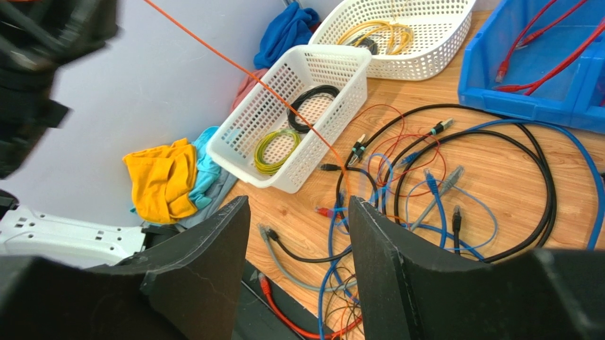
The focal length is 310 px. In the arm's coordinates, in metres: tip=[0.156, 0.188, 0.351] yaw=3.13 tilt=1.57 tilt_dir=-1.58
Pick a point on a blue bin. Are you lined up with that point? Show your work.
Blue bin: at (564, 103)
Going straight down, the gripper lands at: (429, 334)
Gap right in the image ~ 0.245 m
Gap up in the image ~ 0.236 m
Image right, in the arm's axes = (cos(yaw), sin(yaw)) = (cos(3.13), sin(3.13)) = (-1.000, 0.012)
Image up, in the arm's axes = (-sin(yaw), cos(yaw)) = (-0.012, -1.000)
Move = gap right * image right + gap up * image up = 0.245 * (-1.000, 0.012) + 0.236 * (-0.012, -1.000) = (-0.248, -0.233) m
Goal = tip + move = (0.156, 0.188) + (-0.248, -0.233) = (-0.092, -0.045) m
Distance to move = sqrt((-0.248)**2 + (-0.233)**2) = 0.340 m
Lined up (within 0.02 m)? 0.340 >= 0.02, so no
